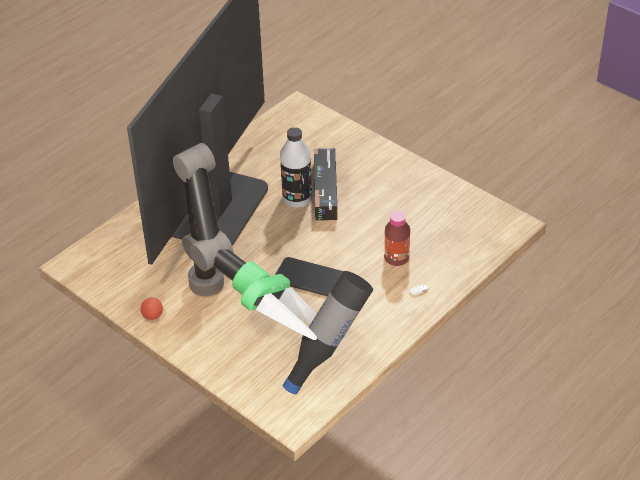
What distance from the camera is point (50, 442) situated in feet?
10.113

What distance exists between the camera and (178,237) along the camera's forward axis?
2.615m

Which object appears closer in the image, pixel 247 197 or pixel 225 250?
pixel 225 250

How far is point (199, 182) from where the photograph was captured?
227.6 centimetres

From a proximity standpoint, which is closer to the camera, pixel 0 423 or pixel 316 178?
pixel 316 178

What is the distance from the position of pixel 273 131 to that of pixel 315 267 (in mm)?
448

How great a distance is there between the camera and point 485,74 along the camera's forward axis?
410.6 cm

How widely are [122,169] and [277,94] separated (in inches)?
22.43

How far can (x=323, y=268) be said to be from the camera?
99.93 inches

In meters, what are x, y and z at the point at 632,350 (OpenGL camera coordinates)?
(0.788, -0.279, -3.256)

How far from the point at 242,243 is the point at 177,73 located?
419 mm

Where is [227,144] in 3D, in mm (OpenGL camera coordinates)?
(-191, 197, -2658)

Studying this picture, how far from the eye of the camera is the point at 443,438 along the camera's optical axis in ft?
10.066

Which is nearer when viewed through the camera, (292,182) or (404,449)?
(292,182)

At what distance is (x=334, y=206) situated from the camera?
2624mm

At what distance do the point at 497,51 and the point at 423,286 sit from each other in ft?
6.144

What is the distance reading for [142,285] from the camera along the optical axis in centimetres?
252.6
